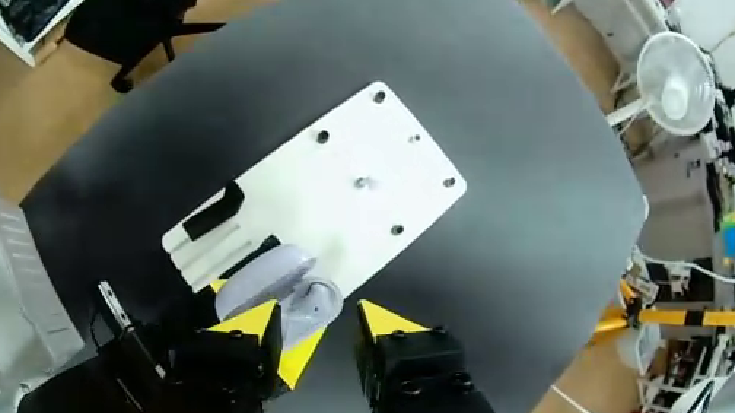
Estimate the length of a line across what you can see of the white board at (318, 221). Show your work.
Physical size ≈ 15.8 cm
Opposite edges: (270, 155), (363, 282)
Size in the image = √((363 − 270)² + (282 − 155)²) = 157 px
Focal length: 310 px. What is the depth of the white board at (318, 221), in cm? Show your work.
Depth = focal length × physical size ÷ size in the image = 310 × 15.8 ÷ 157 = 31.2 cm
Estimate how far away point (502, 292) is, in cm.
31.3
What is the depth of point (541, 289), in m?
0.319
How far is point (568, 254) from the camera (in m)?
0.332
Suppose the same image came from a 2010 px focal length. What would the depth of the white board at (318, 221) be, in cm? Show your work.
Depth = focal length × physical size ÷ size in the image = 2010 × 15.8 ÷ 157 = 202.3 cm
